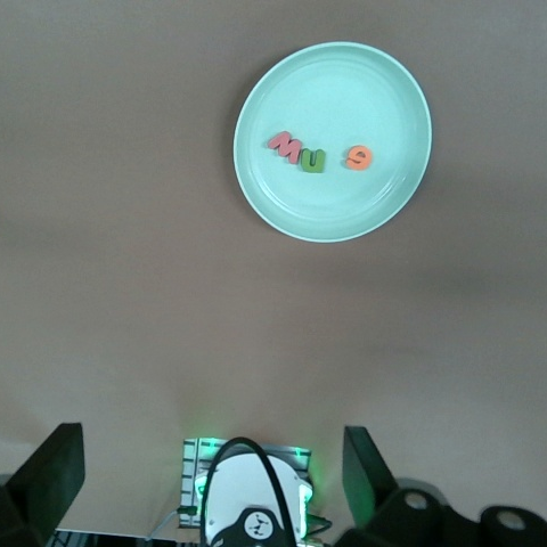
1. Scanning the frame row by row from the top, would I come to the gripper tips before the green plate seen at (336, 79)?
no
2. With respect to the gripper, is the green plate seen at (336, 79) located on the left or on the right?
right
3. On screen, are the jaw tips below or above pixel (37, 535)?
above
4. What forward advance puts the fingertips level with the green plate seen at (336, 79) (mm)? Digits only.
293
